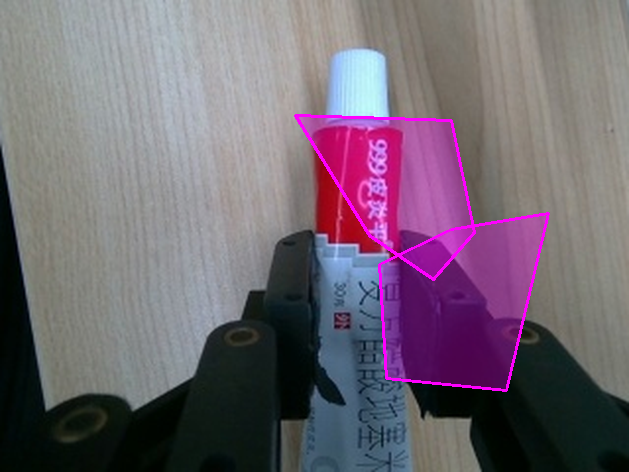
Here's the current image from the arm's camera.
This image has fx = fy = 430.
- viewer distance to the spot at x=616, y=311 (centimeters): 10.8
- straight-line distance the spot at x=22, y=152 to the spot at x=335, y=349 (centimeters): 9.8
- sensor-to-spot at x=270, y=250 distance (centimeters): 11.1
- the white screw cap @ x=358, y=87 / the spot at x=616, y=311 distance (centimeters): 8.8
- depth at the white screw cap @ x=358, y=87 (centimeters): 8.3
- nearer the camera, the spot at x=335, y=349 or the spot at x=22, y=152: spot at x=335, y=349
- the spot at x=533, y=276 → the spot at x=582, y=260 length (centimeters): 1.3
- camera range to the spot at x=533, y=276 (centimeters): 10.9
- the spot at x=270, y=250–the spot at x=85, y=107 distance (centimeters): 6.3
